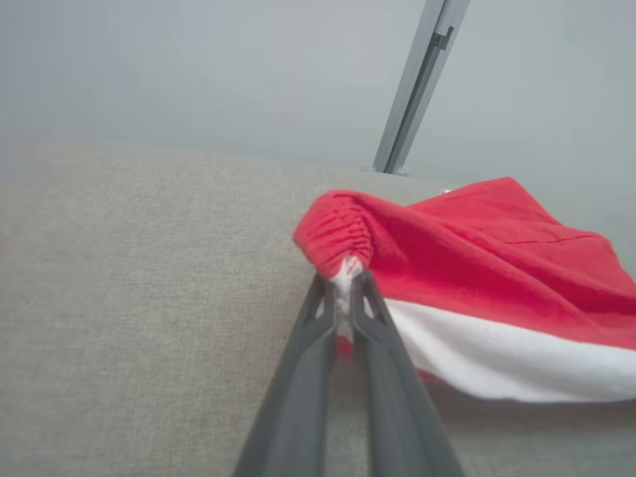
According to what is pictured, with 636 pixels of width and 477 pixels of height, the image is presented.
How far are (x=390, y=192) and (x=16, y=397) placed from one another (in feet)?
0.939

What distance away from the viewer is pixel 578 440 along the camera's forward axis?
0.146 meters

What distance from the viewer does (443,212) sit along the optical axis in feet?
0.773

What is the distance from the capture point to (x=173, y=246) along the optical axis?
0.661ft

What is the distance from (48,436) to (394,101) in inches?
23.96

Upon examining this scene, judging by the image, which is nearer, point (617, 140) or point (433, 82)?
point (433, 82)

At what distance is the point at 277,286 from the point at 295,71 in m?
0.453

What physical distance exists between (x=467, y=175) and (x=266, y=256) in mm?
624

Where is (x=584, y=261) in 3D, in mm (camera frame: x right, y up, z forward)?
(179, -15, 199)

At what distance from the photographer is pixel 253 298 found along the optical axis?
0.592 feet

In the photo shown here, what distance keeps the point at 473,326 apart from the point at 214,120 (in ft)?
1.845

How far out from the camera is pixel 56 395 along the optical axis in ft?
0.422

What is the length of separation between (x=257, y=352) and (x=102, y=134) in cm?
56.2

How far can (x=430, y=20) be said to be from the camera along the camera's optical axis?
50.9cm

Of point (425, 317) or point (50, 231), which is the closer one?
point (425, 317)

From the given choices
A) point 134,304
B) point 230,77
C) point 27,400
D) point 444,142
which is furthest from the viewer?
point 444,142

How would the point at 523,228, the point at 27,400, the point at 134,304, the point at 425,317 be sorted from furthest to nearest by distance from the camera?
the point at 523,228, the point at 134,304, the point at 27,400, the point at 425,317

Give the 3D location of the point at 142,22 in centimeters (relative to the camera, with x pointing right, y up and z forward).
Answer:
(-24.1, 29.8, 47.1)

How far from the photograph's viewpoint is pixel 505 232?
217mm

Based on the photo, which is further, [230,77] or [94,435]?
[230,77]

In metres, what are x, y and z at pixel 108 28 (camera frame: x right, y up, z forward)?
(-0.286, 0.289, 0.472)

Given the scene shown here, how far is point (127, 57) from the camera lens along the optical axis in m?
0.497

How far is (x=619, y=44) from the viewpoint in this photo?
54.3 cm
